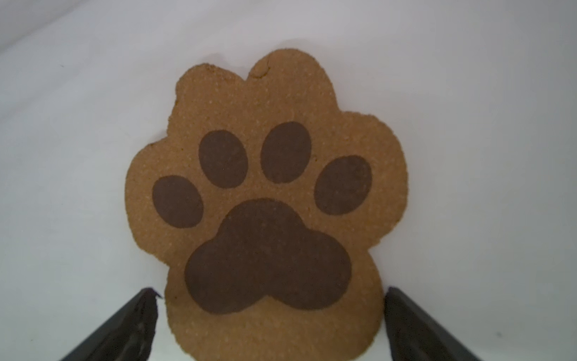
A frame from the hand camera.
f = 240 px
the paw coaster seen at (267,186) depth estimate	10 centimetres
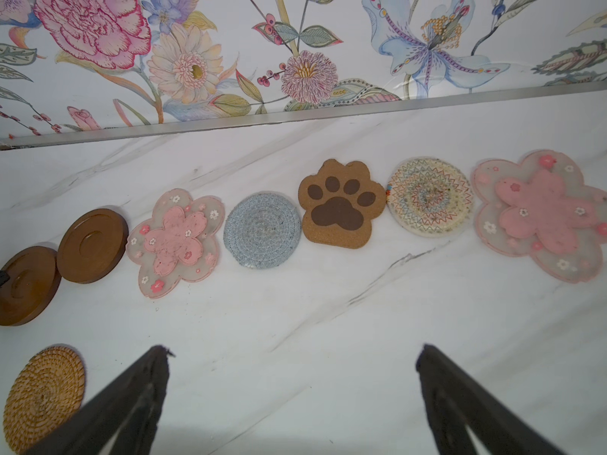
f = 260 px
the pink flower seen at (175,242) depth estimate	36 centimetres
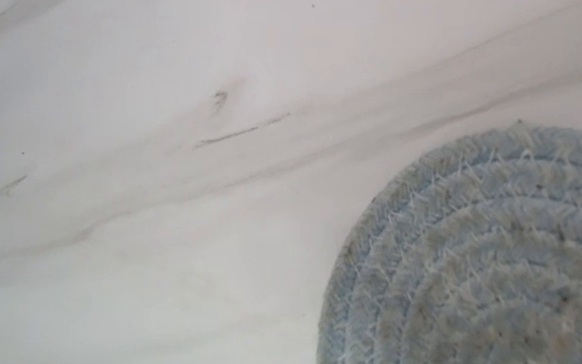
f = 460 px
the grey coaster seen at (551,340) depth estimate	10 centimetres
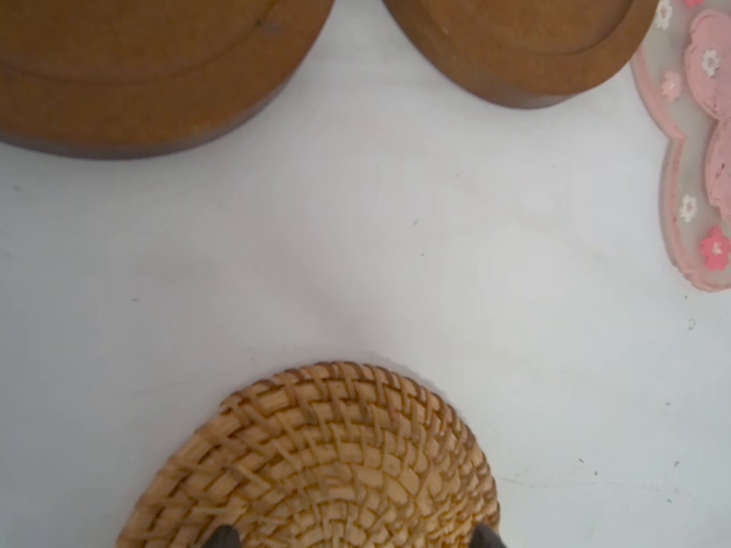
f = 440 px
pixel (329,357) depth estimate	11 centimetres
